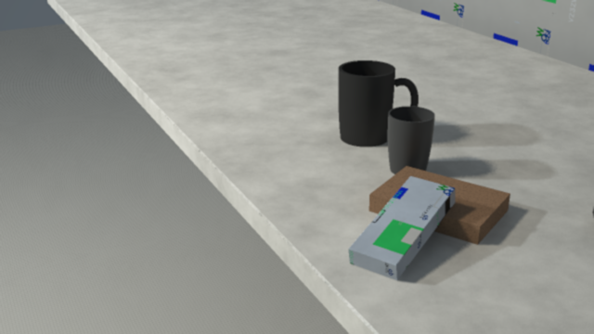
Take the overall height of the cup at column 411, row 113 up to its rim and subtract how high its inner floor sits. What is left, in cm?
Around 6.7 cm
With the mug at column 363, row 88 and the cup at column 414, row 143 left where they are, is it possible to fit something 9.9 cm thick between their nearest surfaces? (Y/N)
N
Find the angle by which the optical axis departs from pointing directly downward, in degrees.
Around 65 deg
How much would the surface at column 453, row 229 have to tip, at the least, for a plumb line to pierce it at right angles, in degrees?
Around 90 deg
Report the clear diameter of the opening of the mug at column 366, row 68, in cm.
Around 6.3 cm
